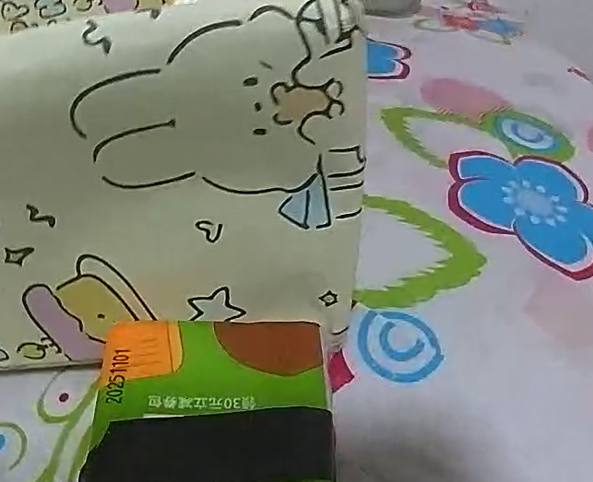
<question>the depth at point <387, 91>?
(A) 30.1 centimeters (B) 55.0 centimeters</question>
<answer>A</answer>
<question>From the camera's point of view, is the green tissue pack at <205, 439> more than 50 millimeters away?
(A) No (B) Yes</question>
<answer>B</answer>
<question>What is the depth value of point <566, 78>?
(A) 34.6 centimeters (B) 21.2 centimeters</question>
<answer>A</answer>
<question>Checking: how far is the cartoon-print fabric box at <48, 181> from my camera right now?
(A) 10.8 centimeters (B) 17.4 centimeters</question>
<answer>A</answer>
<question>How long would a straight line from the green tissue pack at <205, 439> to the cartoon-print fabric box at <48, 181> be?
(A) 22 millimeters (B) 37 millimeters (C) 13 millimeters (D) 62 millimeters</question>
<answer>D</answer>
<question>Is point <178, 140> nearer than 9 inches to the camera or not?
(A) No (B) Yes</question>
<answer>B</answer>
